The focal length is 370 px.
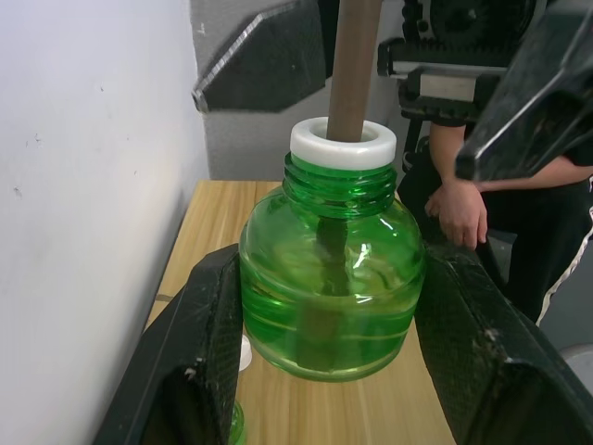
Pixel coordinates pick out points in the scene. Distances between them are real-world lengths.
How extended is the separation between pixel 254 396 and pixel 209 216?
0.25 metres

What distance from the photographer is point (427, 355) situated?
3.20 inches

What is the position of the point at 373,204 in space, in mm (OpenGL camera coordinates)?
(15, 4, -72)

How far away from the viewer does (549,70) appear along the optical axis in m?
0.06

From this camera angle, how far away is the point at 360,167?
67 millimetres

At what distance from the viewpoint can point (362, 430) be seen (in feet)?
0.85

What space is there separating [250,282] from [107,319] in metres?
0.29

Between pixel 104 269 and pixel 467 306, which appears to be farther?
pixel 104 269

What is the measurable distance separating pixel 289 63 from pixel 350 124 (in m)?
0.03

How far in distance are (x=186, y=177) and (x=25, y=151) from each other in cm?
35.5

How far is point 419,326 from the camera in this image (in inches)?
3.37

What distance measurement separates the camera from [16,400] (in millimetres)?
204

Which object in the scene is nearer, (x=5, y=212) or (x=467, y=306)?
(x=467, y=306)

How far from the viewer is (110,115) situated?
1.046 feet

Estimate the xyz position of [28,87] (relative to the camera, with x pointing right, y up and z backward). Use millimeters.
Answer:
(-162, 81, -217)

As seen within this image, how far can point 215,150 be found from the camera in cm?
72.4

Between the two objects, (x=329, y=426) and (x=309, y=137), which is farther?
(x=329, y=426)

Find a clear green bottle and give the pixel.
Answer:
[333, 288]
